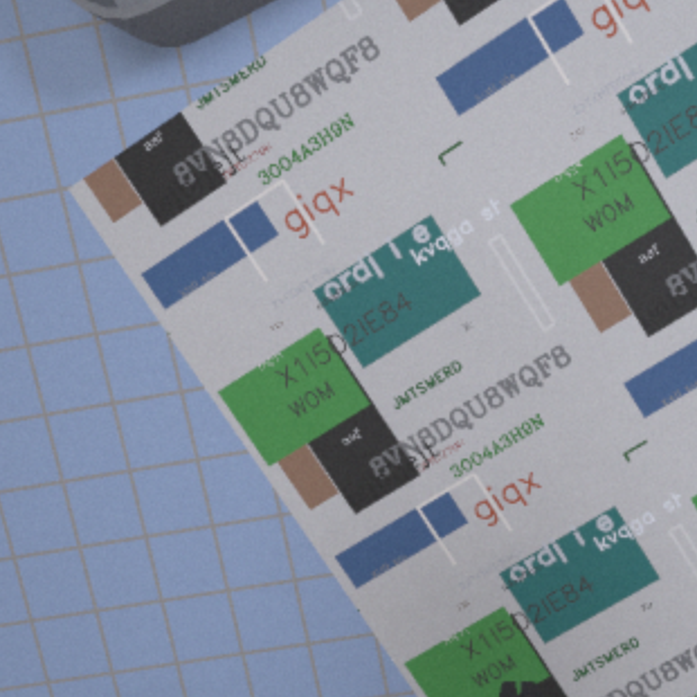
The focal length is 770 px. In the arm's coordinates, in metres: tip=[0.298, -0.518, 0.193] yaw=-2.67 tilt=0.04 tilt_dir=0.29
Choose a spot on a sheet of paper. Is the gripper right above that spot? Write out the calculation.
Sheet of paper: pixel (590, 351)
Where the gripper would land: (503, 479)
Error right in the image ~ 0.027 m
Error up in the image ~ 0.042 m
Image right, in the arm's axes = (cos(yaw), sin(yaw)) = (cos(-2.67), sin(-2.67)) = (-0.891, -0.454)
Image up, in the arm's axes = (-sin(yaw), cos(yaw)) = (0.454, -0.891)
Move = error right * image right + error up * image up = 0.027 * (-0.891, -0.454) + 0.042 * (0.454, -0.891) = (-0.005, -0.050) m
New position = tip + move = (0.298, -0.518) + (-0.005, -0.050) = (0.293, -0.568) m
Length of the move = sqrt((-0.005)**2 + (-0.050)**2) = 0.050 m
Lined up (within 0.02 m)? 0.050 >= 0.02, so no
